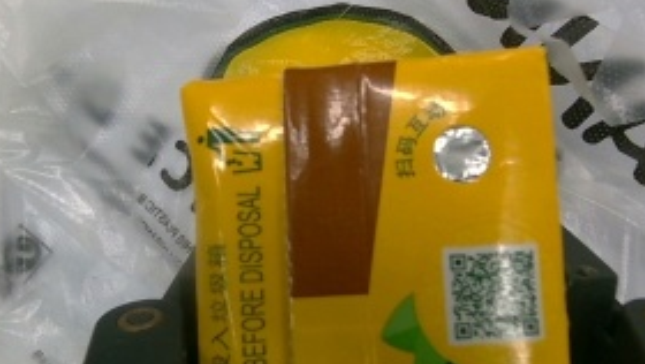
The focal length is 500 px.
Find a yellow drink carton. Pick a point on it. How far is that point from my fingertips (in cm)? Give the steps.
Where the fingertips would meet: pixel (386, 245), depth ≈ 11.2 cm
Yellow drink carton: pixel (376, 275), depth ≈ 6.8 cm
Ahead = object depth - fingertip depth = 6.8 - 11.2 = -4.4 cm
Right of the fingertips ≈ -0.5 cm
Down from the fingertips ≈ 0.1 cm
Total distance = √(ahead² + right² + down²) = √((-4.4)² + (-0.5)² + 0.1²) = 4.4 cm
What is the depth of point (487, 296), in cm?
6.7
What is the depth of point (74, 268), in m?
0.158
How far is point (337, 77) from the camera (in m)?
0.069
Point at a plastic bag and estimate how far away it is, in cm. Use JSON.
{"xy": [10, 114], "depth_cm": 15.4}
